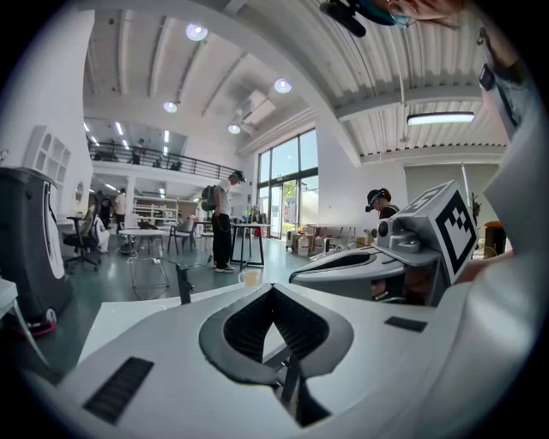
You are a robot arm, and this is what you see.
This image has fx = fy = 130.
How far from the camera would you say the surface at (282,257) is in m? Roughly 2.93 m from the viewpoint.
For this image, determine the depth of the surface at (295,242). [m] Somewhere near 3.62 m.
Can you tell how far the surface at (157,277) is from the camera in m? The surface at (157,277) sits about 1.33 m away.
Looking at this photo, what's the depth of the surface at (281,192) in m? It's about 5.49 m away.
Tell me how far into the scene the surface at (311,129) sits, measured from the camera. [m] 4.41 m or so.
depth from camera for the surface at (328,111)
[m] About 1.44 m.
